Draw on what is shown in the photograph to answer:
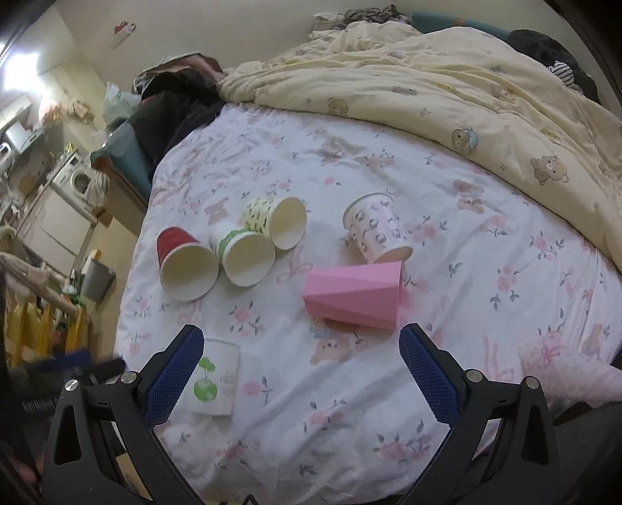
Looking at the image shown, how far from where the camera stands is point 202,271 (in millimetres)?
324

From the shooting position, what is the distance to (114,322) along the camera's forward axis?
104.9 centimetres

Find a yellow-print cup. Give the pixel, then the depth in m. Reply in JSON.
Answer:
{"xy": [282, 222], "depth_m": 0.308}

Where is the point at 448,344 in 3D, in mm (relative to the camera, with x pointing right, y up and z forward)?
(146, -85, 194)

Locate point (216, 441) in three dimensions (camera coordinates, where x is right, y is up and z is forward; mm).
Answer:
(-95, -205, 198)

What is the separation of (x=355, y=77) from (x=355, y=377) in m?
0.586

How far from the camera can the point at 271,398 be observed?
225 mm

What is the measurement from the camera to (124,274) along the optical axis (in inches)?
48.40

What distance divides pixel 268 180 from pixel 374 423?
0.419 m

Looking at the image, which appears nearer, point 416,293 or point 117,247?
point 416,293

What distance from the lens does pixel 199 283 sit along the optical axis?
328 mm

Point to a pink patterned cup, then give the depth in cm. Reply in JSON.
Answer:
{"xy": [377, 229], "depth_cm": 24.2}

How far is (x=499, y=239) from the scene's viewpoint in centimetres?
22.3

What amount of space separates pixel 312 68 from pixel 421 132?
0.485 metres

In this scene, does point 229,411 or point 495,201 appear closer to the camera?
point 229,411

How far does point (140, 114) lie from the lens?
0.560 metres

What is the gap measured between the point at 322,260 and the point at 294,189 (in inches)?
6.16

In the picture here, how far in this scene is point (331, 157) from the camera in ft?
1.381

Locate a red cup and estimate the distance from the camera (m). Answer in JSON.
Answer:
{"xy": [185, 266], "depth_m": 0.302}

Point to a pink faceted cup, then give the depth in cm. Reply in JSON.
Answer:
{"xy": [356, 295], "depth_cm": 21.4}

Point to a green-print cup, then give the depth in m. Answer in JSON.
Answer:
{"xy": [245, 258], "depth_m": 0.294}

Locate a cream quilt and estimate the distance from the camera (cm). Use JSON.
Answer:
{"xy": [447, 89], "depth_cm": 34.9}

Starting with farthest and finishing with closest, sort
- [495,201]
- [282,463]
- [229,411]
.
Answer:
1. [495,201]
2. [229,411]
3. [282,463]
